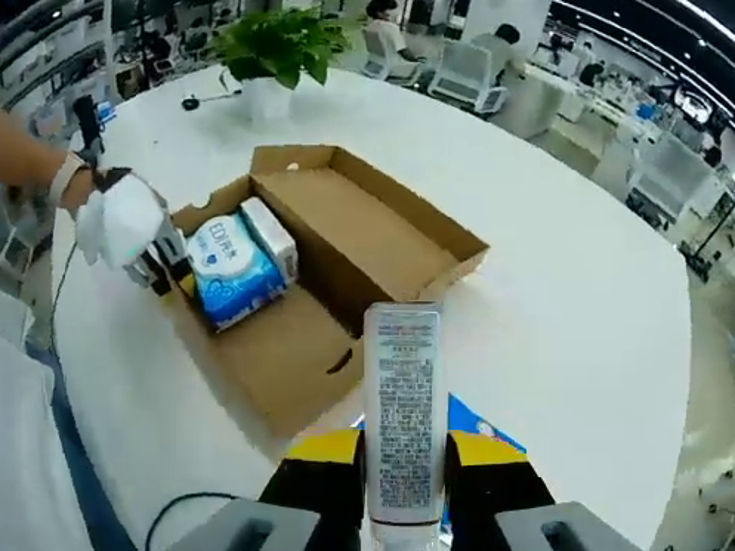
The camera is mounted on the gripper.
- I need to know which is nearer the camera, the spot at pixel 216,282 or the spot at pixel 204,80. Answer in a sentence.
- In the comparison between the spot at pixel 216,282 and the spot at pixel 204,80, the closer to the camera is the spot at pixel 216,282.
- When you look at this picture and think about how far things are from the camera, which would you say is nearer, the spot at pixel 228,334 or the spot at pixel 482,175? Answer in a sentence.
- The nearer to the camera, of the spot at pixel 228,334 and the spot at pixel 482,175, is the spot at pixel 228,334.
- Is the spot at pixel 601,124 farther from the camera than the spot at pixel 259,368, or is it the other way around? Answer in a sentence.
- Depth comparison of the spot at pixel 601,124 and the spot at pixel 259,368: the farther is the spot at pixel 601,124.
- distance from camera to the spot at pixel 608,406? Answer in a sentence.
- From where the picture was taken, the spot at pixel 608,406 is about 295 millimeters away.
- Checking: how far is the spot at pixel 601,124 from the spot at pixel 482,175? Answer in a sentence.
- Measured point to point, the spot at pixel 601,124 and the spot at pixel 482,175 are 4182 millimeters apart.
